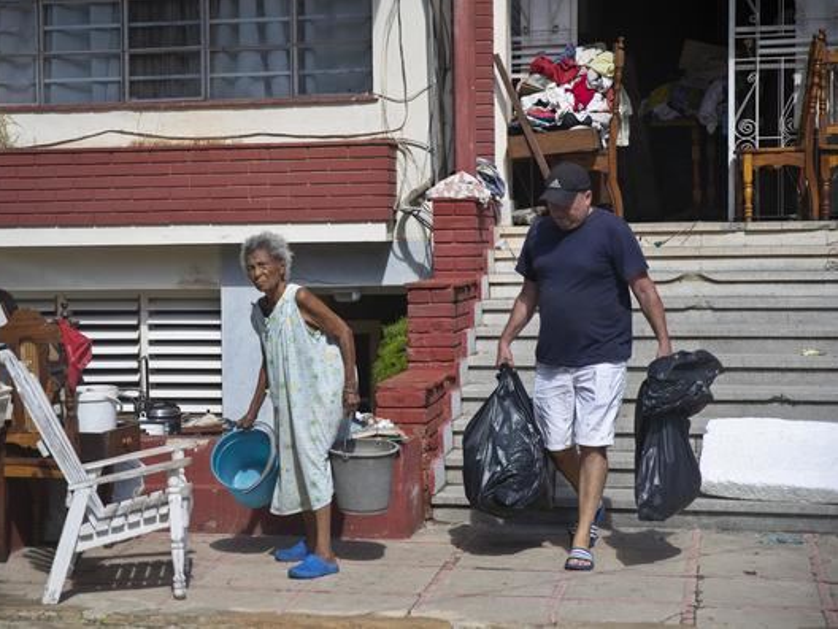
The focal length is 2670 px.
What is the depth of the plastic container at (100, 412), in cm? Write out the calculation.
Edge pixels: (98, 386), (98, 433)
Actual size ≈ 24.9 cm
Apparent size = 433 − 386 = 47 px
Depth = focal length × actual size / apparent size = 2670 × 24.9 / 47 = 1414.5 cm
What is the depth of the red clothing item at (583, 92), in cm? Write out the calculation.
Edge pixels: (583, 74), (583, 109)
Actual size ≈ 26.5 cm
Apparent size = 109 − 74 = 35 px
Depth = focal length × actual size / apparent size = 2670 × 26.5 / 35 = 2021.6 cm
